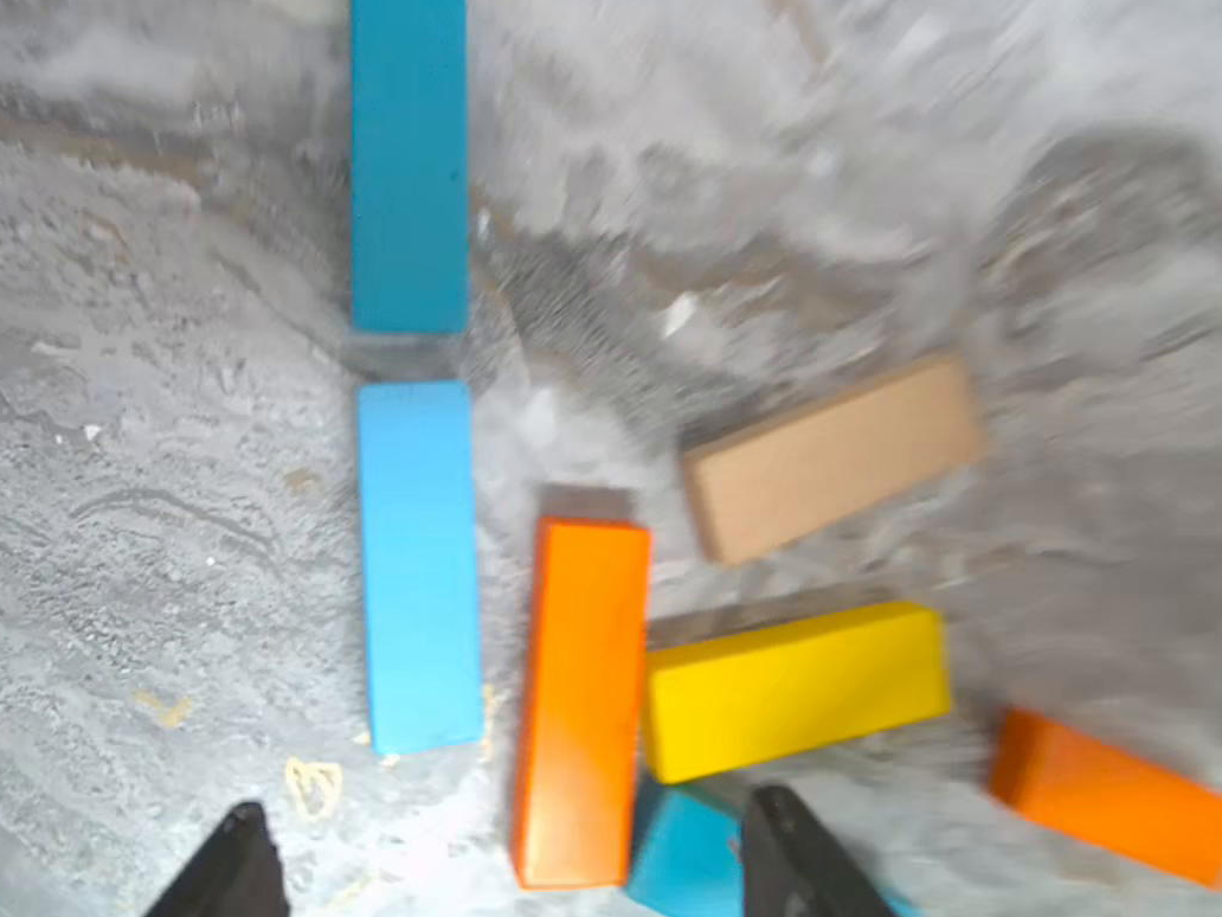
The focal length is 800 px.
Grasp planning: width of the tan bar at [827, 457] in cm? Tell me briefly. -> Best guess: 3.2 cm.
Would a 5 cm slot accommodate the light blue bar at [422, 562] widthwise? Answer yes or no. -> yes
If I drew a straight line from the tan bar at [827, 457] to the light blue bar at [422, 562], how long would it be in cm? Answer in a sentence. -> It's about 11.5 cm.
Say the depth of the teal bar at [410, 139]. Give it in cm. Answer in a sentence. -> It's 19.4 cm away.
